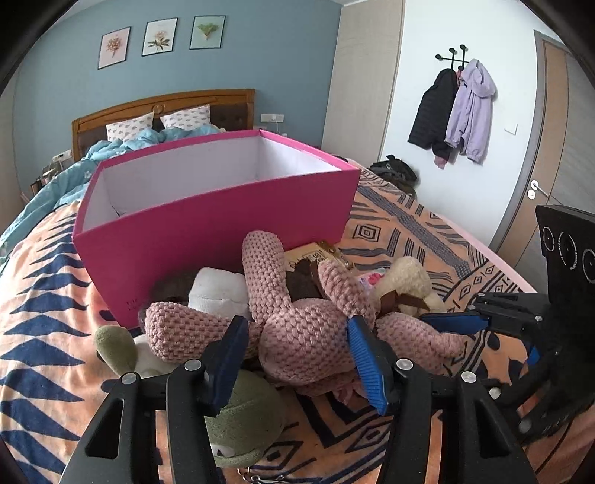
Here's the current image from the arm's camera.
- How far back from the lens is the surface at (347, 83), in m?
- 1.73 meters
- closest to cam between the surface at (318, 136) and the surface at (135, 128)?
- the surface at (135, 128)
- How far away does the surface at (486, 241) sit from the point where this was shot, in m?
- 1.12 meters
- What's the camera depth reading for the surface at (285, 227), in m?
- 0.21 meters
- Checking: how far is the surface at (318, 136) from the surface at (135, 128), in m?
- 1.89 meters
